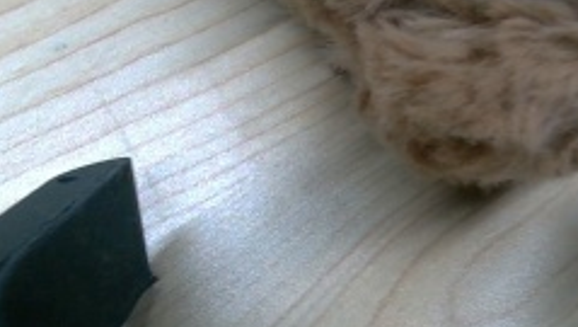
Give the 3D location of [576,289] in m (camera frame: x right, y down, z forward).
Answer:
(0.054, 0.023, 0.091)

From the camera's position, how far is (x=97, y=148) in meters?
0.113

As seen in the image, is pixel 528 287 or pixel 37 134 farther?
pixel 37 134

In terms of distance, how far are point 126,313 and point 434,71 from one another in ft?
0.191

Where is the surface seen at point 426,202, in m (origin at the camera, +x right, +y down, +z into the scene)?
(0.027, 0.008, 0.101)

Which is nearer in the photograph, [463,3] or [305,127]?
[463,3]

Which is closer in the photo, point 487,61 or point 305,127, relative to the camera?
point 487,61

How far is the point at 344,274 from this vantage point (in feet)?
0.317

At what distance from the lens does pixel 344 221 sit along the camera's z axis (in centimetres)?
10.1

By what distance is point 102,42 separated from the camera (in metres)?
0.124

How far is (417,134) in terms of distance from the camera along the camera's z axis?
0.251 feet

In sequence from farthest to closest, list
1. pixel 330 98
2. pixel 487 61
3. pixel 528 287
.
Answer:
pixel 330 98 > pixel 528 287 > pixel 487 61

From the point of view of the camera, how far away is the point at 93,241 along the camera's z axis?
2.96 inches

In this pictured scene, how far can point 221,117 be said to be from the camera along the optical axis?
11.3cm

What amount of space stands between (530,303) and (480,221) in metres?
0.018

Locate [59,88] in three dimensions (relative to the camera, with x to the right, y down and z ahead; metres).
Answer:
(-0.048, -0.016, 0.120)

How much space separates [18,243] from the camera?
6.5 centimetres

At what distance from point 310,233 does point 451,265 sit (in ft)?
0.089

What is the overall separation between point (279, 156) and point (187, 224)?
22 mm

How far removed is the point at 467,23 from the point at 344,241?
0.047 metres

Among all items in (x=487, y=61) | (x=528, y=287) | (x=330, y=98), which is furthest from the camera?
(x=330, y=98)

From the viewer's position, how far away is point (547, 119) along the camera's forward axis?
0.070 metres
